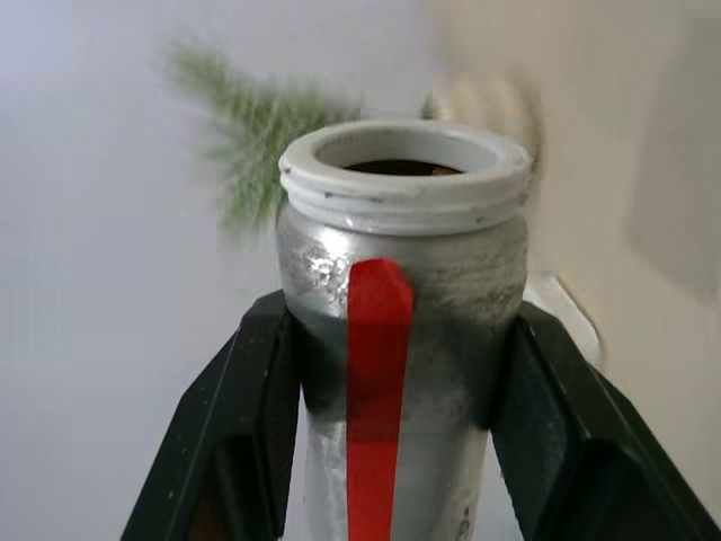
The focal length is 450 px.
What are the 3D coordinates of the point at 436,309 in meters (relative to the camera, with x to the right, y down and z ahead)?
(0.011, 0.006, 0.067)

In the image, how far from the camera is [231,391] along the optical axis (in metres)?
0.064

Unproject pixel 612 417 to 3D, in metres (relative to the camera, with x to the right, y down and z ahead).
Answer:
(0.035, 0.021, 0.061)

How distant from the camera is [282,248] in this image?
3.03 inches

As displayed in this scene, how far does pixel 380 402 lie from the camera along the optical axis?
0.238 ft

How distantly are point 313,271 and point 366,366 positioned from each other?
17 mm

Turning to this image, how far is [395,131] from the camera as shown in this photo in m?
0.085

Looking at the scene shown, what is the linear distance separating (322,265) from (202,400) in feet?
0.088

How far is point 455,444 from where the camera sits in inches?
3.19

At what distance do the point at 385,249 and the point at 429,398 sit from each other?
0.027 m

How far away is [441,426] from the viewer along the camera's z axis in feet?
0.253

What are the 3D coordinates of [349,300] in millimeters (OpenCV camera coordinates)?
(-2, 4, 66)

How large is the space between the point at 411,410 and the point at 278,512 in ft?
0.086

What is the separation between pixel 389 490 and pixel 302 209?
54 mm

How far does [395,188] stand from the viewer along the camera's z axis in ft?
0.204

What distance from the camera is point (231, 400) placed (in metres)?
0.063

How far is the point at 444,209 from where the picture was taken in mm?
63

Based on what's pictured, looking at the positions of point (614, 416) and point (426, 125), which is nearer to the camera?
point (614, 416)

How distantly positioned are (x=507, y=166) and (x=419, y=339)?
3.1cm
